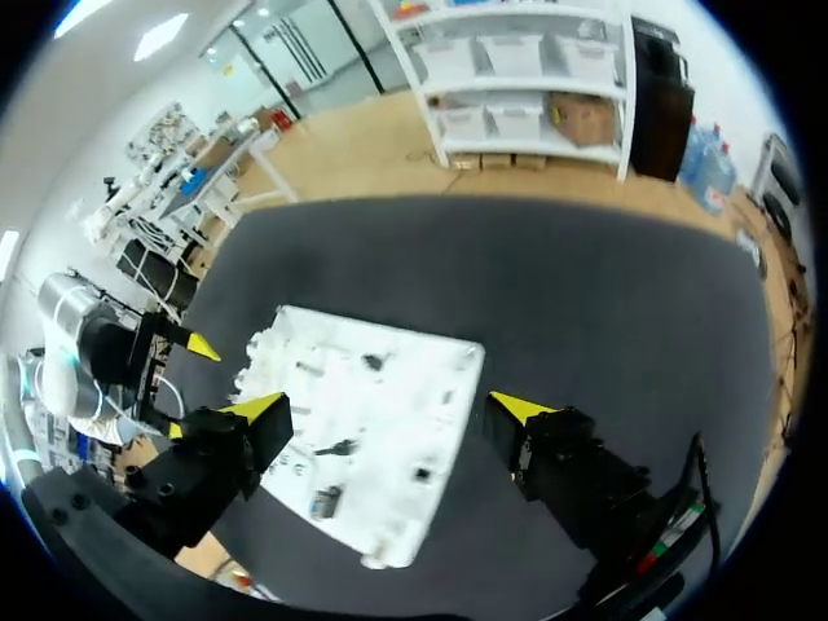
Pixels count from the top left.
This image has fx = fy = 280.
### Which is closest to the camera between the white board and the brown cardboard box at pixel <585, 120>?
white board

